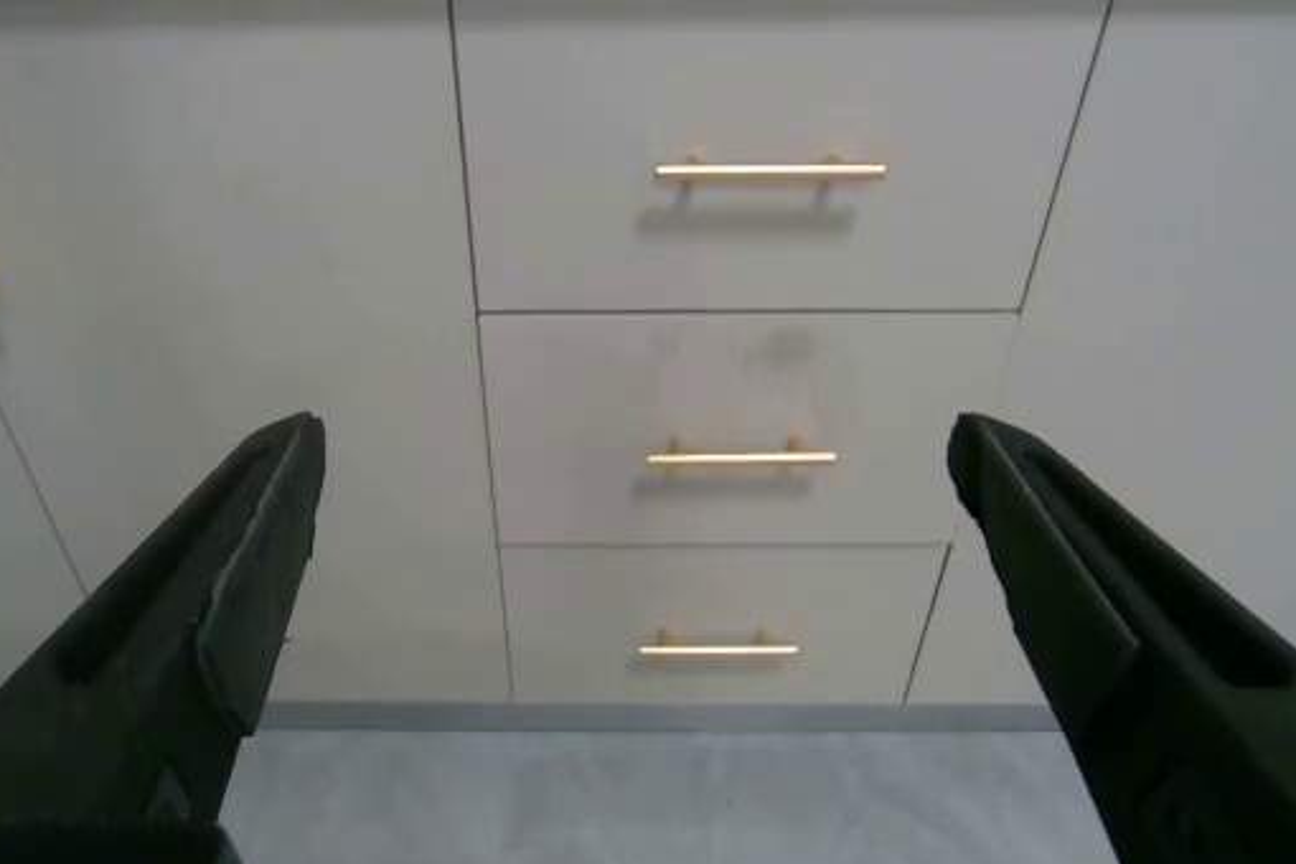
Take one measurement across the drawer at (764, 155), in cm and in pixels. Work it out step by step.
Actual size ≈ 37.3 cm
Edge pixels: (466, 155), (1060, 155)
Size in the image = 1060 - 466 = 594 px
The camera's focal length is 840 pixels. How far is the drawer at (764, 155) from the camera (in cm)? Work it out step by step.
Distance from the camera = focal length * actual size / size in the image = 840 * 37.3 / 594 = 52.7 cm
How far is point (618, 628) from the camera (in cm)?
75.0
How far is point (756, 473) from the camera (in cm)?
65.5
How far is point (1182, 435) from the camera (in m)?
0.629
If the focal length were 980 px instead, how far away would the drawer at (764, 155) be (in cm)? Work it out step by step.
Distance from the camera = focal length * actual size / size in the image = 980 * 37.3 / 594 = 61.5 cm
